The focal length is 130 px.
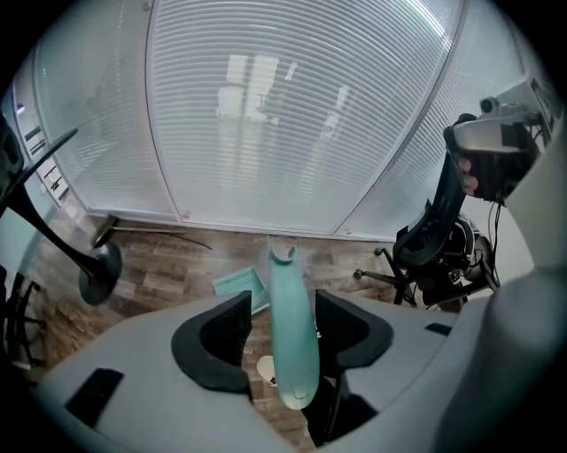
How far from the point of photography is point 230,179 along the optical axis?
0.597m

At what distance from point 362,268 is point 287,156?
38.62 inches

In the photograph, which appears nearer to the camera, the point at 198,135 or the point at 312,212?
the point at 198,135

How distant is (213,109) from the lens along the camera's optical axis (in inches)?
13.98

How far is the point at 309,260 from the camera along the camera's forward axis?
885 millimetres

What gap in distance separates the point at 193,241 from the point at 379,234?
1.546 m

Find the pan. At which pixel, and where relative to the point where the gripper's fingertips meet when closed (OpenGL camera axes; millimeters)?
[236,285], offset (-265, -267, -556)

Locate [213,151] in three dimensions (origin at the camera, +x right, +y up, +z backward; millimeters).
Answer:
(-297, 315, -482)

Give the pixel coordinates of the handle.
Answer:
(291, 337)

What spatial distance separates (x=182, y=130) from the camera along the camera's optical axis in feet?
1.257

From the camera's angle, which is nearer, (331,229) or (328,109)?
(328,109)

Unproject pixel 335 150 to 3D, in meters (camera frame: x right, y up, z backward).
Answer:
(0.228, 0.341, -0.534)

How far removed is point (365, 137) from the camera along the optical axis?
0.482 meters

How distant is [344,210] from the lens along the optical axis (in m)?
0.844

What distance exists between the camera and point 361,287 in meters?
0.848

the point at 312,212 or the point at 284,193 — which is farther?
the point at 312,212

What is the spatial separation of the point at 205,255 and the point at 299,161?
72.7cm

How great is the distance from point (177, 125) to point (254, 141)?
1.057 feet

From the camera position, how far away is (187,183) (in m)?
0.574
